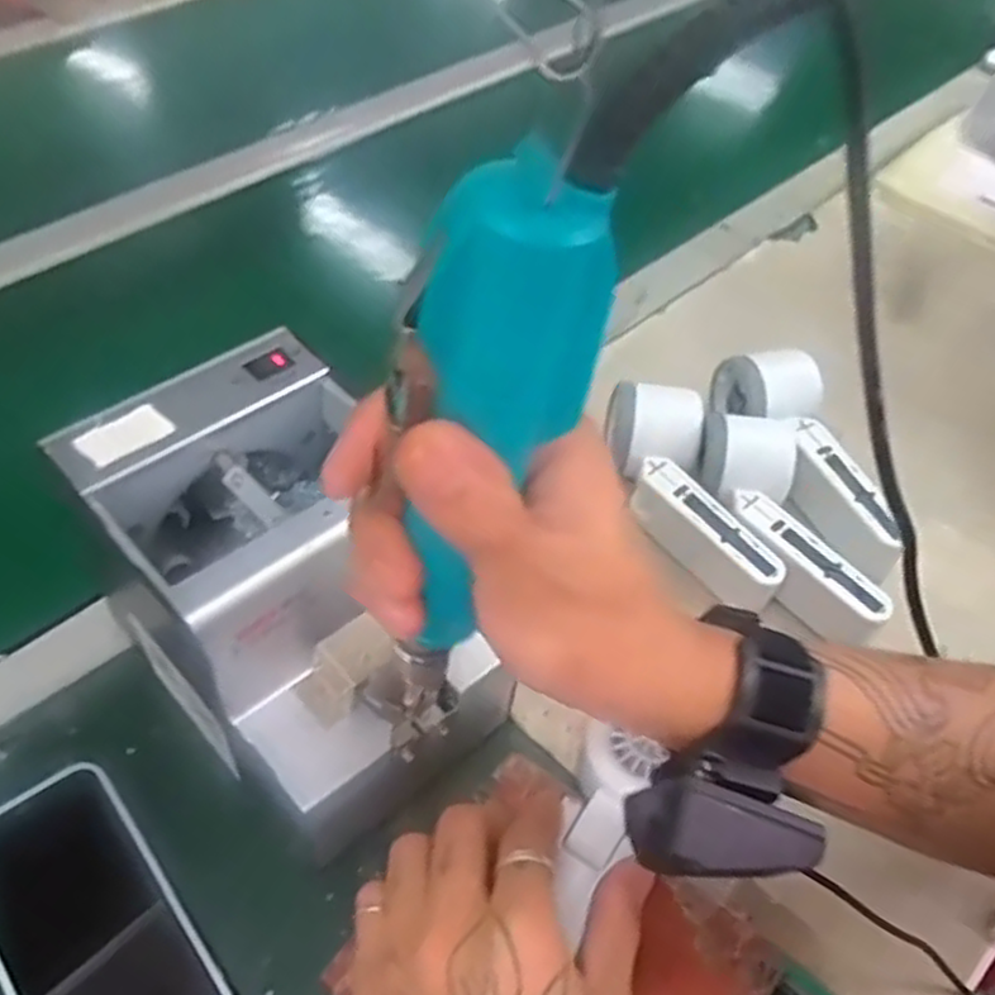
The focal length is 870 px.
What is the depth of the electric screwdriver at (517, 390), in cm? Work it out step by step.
Edge pixels: (545, 142), (384, 717)
Physical span across the line of sight ~ 19.1 cm
Span in pixels = sqrt((545 - 384)**2 + (717 - 142)**2) = 597 px
Distance from the camera = focal length * physical span / span in pixels = 870 * 19.1 / 597 = 27.8 cm
